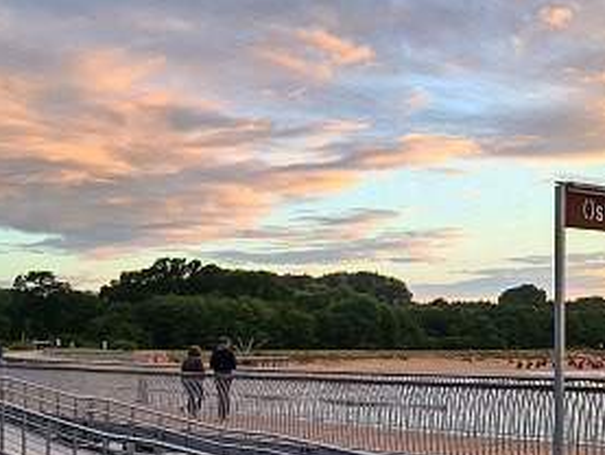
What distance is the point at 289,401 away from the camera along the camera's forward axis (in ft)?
75.3

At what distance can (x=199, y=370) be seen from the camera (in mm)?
26749

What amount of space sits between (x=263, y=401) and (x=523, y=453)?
26.3 feet

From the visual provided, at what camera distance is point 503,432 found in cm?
1884

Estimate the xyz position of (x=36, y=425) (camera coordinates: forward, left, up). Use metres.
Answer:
(20.57, 4.42, -3.31)

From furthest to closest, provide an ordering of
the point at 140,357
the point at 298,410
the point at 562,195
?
the point at 140,357 > the point at 298,410 > the point at 562,195

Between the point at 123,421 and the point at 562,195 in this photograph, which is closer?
the point at 562,195

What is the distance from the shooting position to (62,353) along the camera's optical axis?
198 feet

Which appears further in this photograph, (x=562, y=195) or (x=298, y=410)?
(x=298, y=410)

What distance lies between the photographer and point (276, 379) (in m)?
22.6

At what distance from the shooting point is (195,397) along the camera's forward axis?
25.2m

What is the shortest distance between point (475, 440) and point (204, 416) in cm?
784

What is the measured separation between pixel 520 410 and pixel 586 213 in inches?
180

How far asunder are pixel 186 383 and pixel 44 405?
16.9 ft

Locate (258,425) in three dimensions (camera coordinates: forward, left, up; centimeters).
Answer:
(2312, 82, -377)

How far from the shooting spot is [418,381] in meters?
19.9

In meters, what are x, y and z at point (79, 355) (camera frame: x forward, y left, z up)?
(54.03, 9.70, -5.63)

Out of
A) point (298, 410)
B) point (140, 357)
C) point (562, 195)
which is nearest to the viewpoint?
point (562, 195)

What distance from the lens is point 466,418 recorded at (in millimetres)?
19452

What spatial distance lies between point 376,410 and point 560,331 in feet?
27.6

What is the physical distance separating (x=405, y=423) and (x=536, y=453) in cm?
511

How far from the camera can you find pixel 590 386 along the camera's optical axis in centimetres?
1573
